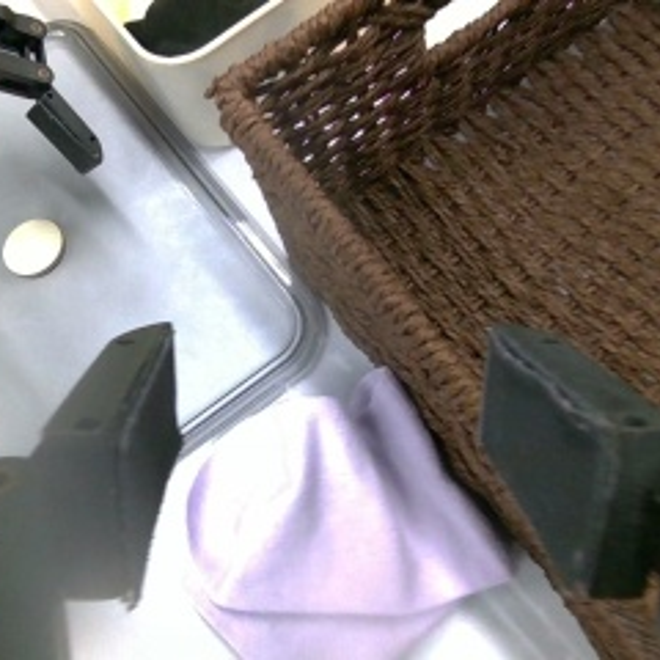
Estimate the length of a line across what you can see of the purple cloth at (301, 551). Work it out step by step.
Actual span ~ 12.0 cm
Endpoints: (202, 615), (438, 464)
Span in the image = sqrt((438 - 202)**2 + (615 - 464)**2) = 280 px
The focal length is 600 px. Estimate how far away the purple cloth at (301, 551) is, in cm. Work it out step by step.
Distance = focal length * actual span / span in the image = 600 * 12.0 / 280 = 25.7 cm
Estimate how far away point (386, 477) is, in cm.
26.0
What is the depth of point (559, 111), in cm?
30.6
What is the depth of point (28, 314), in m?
0.321
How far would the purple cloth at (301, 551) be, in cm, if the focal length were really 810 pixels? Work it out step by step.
Distance = focal length * actual span / span in the image = 810 * 12.0 / 280 = 34.7 cm
